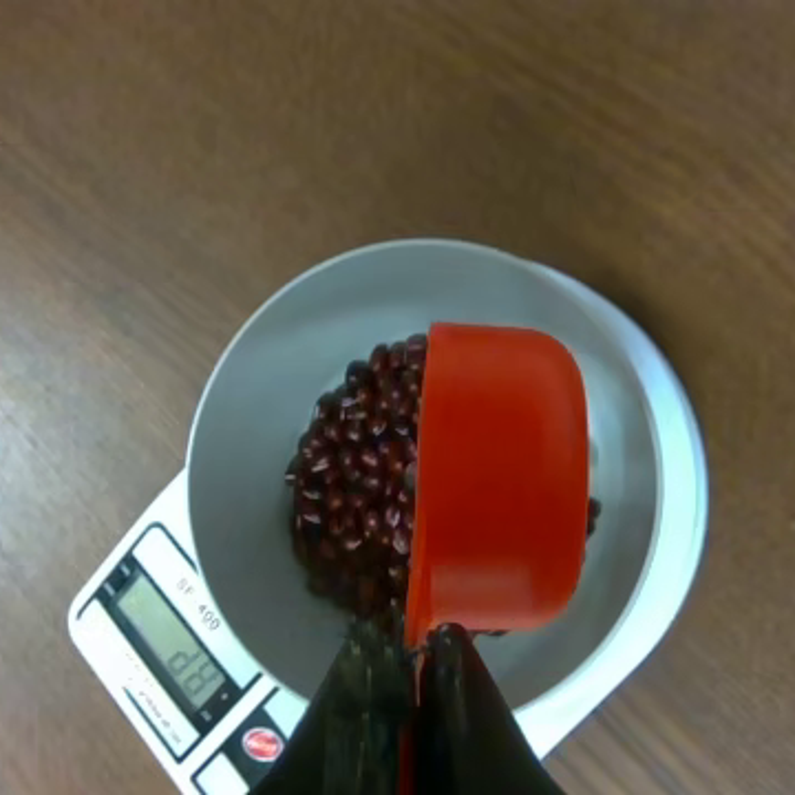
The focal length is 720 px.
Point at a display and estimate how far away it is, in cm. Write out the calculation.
Position in the image: (193, 670)
Endpoints: (129, 584), (211, 696)
Size in pixels = √((211 − 129)² + (696 − 584)²) = 139 px
Actual size ≈ 5.1 cm
Distance = focal length × actual size ÷ size in pixels = 720 × 5.1 ÷ 139 = 26.4 cm
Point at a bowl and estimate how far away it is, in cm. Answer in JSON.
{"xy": [398, 285], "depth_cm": 19.8}
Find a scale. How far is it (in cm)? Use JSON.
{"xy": [213, 714], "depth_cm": 24.8}
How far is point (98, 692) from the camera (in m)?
0.28
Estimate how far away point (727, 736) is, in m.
0.23
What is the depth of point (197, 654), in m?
0.25
